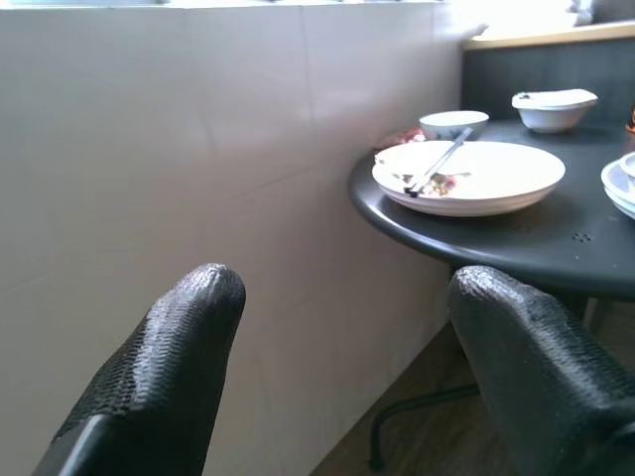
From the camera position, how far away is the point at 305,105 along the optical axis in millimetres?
587

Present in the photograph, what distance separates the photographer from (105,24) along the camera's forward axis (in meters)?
0.375

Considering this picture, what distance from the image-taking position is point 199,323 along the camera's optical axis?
0.074m

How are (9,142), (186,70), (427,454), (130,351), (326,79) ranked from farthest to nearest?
(427,454) → (326,79) → (186,70) → (9,142) → (130,351)

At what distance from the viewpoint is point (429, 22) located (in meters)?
0.800

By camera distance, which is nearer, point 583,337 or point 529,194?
point 583,337

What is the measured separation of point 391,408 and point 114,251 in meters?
0.636

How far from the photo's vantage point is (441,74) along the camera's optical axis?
868 millimetres

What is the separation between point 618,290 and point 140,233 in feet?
1.478

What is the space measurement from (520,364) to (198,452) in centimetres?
5.9

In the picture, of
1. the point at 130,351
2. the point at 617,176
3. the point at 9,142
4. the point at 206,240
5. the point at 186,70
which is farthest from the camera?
the point at 206,240

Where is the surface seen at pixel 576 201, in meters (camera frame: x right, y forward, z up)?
(0.279, 0.436, 0.038)

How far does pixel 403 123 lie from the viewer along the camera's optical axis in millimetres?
799

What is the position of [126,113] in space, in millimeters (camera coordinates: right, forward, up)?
(-196, 405, 124)

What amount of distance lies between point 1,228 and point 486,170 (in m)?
0.527

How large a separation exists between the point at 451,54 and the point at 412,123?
0.204 meters

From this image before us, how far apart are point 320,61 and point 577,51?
1.821ft

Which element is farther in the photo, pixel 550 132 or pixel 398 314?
pixel 398 314

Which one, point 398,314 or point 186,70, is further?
point 398,314

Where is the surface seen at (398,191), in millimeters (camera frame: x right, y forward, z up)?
(83, 434, 48)

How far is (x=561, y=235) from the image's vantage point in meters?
0.375

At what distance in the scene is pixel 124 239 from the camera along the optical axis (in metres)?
0.432

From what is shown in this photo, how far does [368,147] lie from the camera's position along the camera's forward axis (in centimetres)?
72.3
